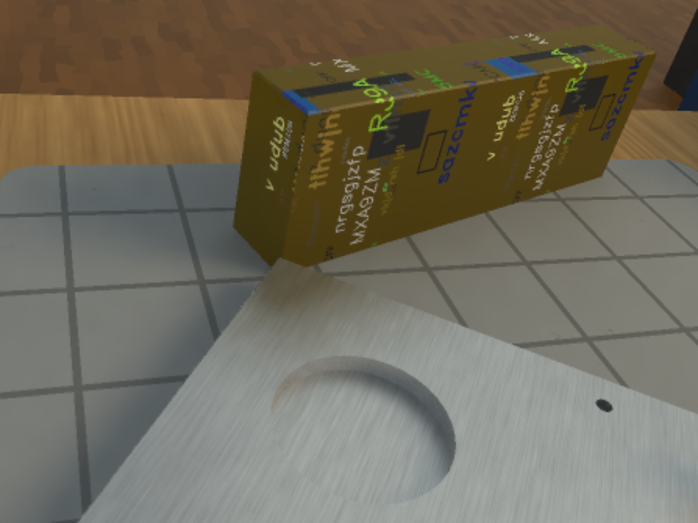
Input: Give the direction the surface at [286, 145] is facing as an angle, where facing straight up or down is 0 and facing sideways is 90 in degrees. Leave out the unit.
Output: 90
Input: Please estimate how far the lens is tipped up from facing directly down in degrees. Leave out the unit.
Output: 54
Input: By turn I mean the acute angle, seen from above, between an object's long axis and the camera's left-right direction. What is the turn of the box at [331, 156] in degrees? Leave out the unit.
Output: 38
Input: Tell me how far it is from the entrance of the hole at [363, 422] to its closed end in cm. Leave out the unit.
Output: 0.6
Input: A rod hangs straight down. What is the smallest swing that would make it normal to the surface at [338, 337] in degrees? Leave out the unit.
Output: 0
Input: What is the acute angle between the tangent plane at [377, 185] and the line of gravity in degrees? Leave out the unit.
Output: 0
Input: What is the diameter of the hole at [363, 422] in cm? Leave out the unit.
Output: 5.0
